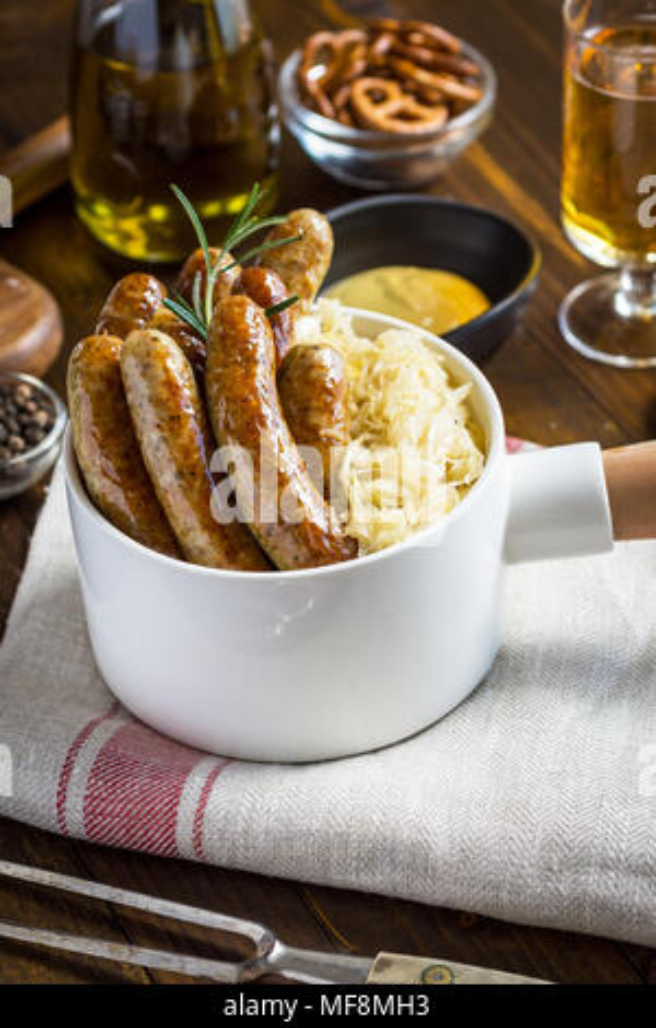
The shredded cabbage: how wide?
=> 5.0 cm
How wide is the glass bowl of pretzels seen at (385, 101), for grasping purposes?
=> 10.7 cm
Would you mind estimating how wide the white ceramic pot is?
=> 15.6 cm
Width across the grilled sausage seen at (265, 445), please.
=> 2.4 cm
How much is the width of the glass bowl seen at (383, 145)?
=> 9.5 cm
Give me the depth of the white ceramic pot.
=> 75.4 cm
Which is at less depth: the grilled sausage seen at (265, 445) or the glass bowl of pretzels seen at (385, 101)?
=> the grilled sausage
